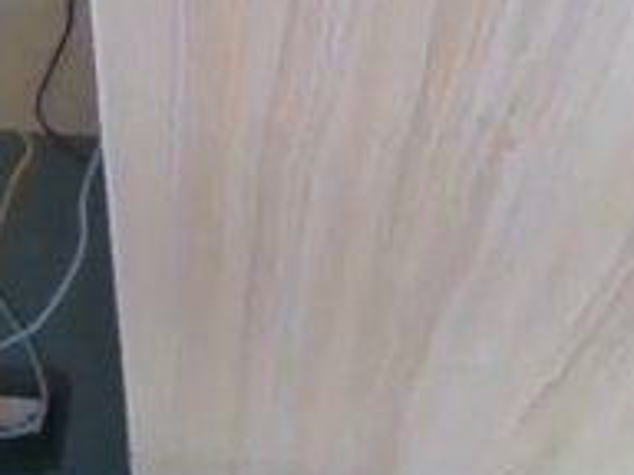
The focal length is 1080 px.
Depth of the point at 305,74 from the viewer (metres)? About 0.579 m from the camera.
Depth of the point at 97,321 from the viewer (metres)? About 1.238 m from the camera.
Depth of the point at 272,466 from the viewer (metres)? About 1.057 m from the camera.
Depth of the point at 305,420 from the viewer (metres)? About 0.971 m from the camera.
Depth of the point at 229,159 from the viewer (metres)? About 0.655 m from the camera.
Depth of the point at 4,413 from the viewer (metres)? About 1.185 m from the camera.
